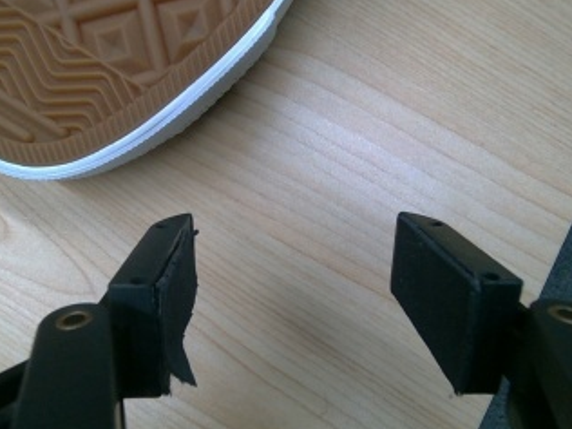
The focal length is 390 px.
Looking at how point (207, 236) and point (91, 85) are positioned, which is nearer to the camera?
point (91, 85)

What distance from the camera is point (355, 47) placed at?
172mm

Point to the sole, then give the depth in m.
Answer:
(96, 58), 0.114 m

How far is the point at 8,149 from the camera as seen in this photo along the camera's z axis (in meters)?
0.119

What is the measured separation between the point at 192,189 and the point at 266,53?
6.7 cm

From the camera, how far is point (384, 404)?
142 millimetres

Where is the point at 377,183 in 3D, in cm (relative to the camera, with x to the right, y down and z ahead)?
(3.6, -1.2, 16.0)

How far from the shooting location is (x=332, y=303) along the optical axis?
0.485ft

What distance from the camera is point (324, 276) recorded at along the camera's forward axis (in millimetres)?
150

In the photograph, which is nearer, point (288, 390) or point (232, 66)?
point (232, 66)

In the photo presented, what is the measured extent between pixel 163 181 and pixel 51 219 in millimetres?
45

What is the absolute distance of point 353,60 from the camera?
171 mm

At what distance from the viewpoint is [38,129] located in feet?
0.390

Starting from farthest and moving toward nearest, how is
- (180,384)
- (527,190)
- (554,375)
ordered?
1. (527,190)
2. (180,384)
3. (554,375)

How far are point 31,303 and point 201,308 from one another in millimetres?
62

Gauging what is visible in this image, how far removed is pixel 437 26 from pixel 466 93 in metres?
0.034

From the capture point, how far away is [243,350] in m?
0.141

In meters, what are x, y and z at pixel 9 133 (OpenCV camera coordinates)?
(-0.087, -0.026, 0.118)
